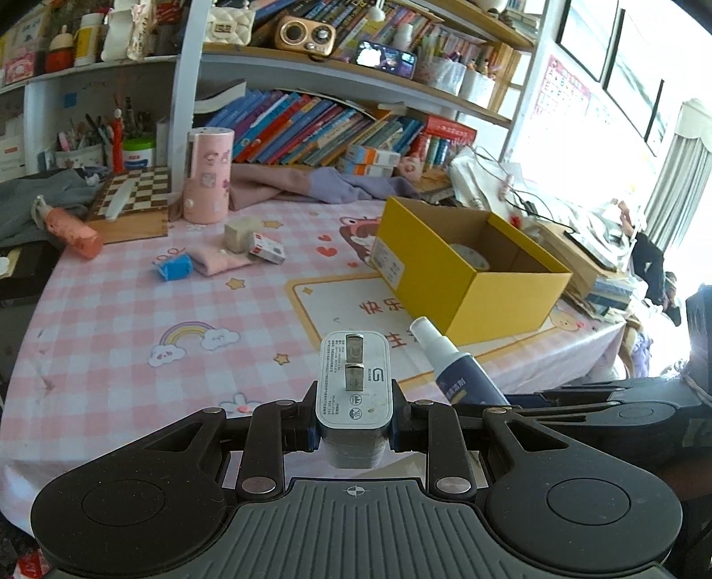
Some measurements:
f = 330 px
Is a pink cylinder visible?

yes

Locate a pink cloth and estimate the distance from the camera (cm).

column 220, row 263, 41.3 cm

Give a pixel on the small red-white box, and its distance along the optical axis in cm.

column 266, row 249, 44.6 cm

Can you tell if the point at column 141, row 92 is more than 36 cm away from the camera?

yes

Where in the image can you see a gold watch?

not in frame

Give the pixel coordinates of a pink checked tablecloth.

column 133, row 311

